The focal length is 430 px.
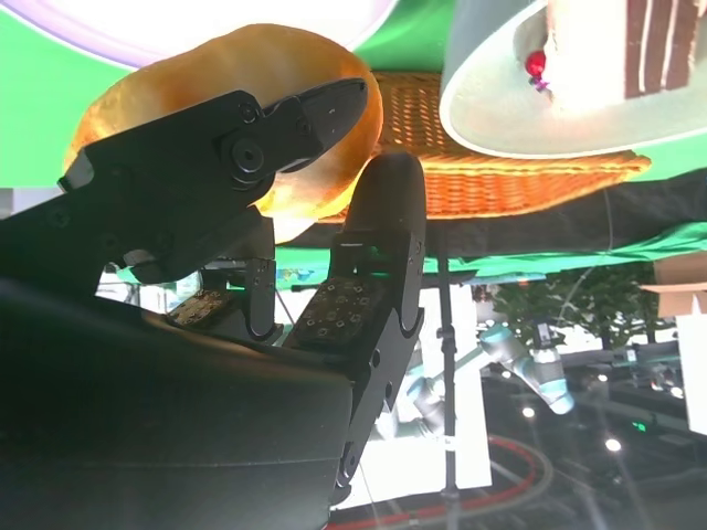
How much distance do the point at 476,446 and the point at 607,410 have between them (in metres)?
3.88

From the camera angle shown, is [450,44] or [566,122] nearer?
[450,44]

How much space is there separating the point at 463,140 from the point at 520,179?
0.29 meters

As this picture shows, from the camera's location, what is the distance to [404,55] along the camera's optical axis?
0.30 metres

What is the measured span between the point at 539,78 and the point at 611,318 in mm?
4184

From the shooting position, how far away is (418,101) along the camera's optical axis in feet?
1.05

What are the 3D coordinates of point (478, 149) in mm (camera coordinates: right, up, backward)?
(68, 65, -243)

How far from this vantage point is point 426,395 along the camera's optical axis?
5.424 ft

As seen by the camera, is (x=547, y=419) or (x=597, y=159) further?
(x=547, y=419)

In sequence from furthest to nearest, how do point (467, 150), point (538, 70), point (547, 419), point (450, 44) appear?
point (547, 419) > point (467, 150) > point (538, 70) > point (450, 44)

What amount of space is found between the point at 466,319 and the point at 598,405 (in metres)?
4.02

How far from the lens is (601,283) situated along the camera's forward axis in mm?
3778

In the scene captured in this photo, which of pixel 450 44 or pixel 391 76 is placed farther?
pixel 391 76

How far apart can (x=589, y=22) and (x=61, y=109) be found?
13.79 inches

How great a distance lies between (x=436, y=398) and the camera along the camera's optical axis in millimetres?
1650

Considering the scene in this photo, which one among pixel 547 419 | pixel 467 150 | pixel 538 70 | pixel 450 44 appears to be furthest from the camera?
pixel 547 419

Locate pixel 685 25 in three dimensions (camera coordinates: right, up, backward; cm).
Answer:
(16.3, 11.9, -21.2)

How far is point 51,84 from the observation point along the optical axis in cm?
27.9

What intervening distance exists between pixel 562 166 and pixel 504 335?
1342 millimetres

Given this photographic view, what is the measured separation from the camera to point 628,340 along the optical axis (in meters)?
3.88

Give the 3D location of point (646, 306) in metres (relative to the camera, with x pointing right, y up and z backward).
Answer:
(2.502, -0.369, -3.690)

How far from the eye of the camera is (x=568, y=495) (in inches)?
151.26

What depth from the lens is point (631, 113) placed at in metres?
0.26
